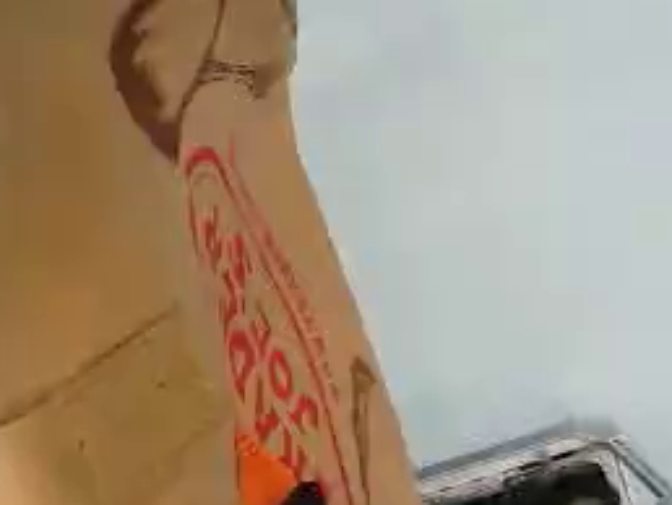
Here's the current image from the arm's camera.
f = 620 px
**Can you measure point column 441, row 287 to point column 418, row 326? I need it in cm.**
7.4 cm

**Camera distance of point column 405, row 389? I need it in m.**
1.072 m

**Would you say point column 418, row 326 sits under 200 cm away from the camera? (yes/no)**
yes

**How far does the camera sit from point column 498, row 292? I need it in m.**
1.061 m

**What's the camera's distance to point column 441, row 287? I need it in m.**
1.060 m

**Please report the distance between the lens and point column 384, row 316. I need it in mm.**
1064 mm

